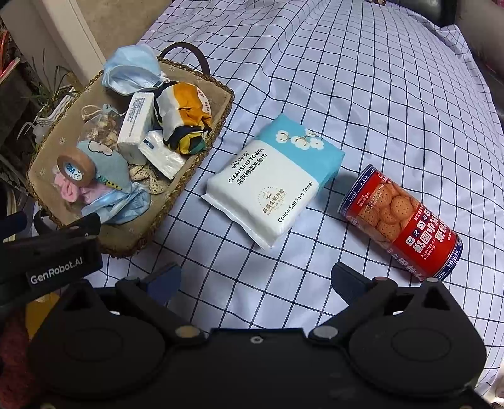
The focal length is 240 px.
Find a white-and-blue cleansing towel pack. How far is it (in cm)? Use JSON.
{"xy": [271, 186], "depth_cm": 24.6}
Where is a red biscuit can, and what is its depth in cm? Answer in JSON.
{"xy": [400, 223], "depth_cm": 21.4}
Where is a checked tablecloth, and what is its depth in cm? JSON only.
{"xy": [362, 94], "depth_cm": 33.2}
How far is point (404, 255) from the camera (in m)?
0.216
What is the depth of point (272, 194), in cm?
24.4
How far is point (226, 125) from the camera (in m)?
0.329
